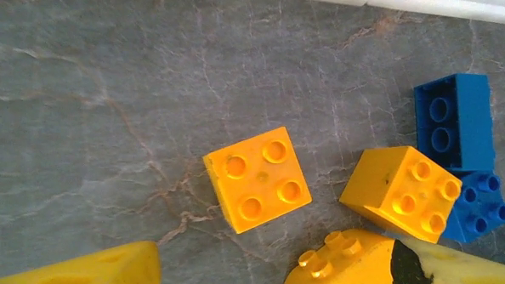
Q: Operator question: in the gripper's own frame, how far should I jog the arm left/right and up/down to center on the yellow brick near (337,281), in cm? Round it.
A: right: 3 cm and down: 4 cm
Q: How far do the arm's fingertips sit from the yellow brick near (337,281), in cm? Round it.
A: 6 cm
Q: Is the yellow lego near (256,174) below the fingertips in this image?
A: no
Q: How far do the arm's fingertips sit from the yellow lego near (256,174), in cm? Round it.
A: 4 cm
